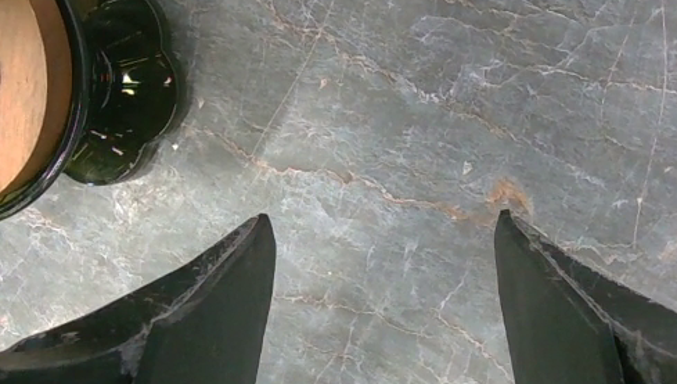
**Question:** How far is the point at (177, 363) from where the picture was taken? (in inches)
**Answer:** Depth: 3.4 inches.

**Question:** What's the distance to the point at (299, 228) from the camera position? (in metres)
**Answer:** I'd say 0.275 metres.

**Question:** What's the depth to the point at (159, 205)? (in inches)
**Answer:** About 11.4 inches.

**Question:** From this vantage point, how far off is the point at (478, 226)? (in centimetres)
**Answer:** Depth: 25.7 centimetres.

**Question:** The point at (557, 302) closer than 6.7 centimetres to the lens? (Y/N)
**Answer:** N

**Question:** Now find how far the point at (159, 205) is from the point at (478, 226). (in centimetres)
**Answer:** Roughly 14.8 centimetres in a straight line.

